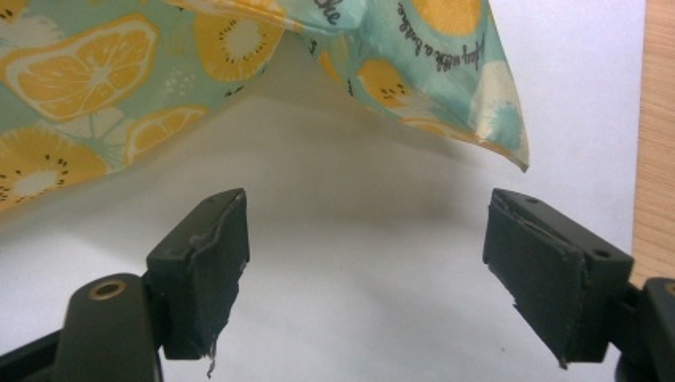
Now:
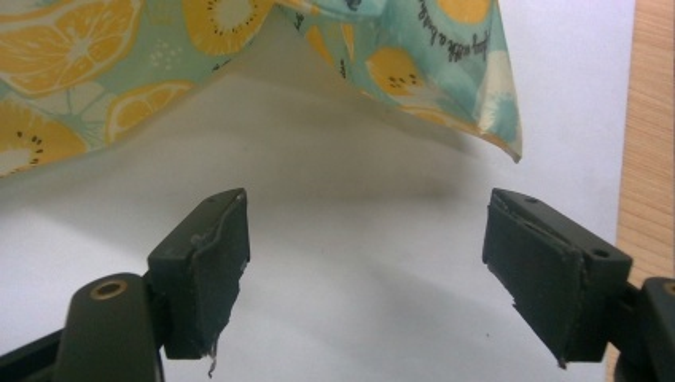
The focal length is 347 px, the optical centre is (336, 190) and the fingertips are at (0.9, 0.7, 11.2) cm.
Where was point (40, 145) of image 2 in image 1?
[65, 167]
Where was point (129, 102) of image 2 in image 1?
[146, 126]
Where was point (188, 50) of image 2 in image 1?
[201, 77]
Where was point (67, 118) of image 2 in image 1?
[90, 142]
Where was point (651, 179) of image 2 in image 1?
[670, 191]
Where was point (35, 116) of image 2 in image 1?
[62, 141]
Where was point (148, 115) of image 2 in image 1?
[164, 138]
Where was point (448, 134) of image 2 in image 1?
[451, 146]
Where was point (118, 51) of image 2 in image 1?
[136, 79]
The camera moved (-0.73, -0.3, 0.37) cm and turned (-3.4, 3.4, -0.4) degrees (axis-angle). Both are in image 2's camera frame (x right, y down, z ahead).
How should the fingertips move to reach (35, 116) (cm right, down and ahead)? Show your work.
Match in image 1: (62, 141)
Lens distortion: small
Corrected for the turn = (62, 141) rotated by (3.4, -3.4, 0.4) degrees = (24, 115)
Parallax in x = 24 − 35 = -11 px
Pixels from centre = 24 − 336 = -312 px
Depth = (focal length × move right − pixels from centre × move ahead) ÷ parallax = (347 × (-0.73) − (-312) × 0.37) ÷ (-11) = (-253.31 − (-115.44)) ÷ (-11) = -137.87 ÷ (-11) = 12.5 cm
Right of the camera ≈ -11.0 cm
Down from the camera ≈ -2.7 cm
From the fingertips = (right, down, depth) − fingertips = (-11.0, -2.7, 12.5) − (0.9, 0.7, 11.2) = (-11.9, -3.4, 1.3) cm
Between the fingers? no
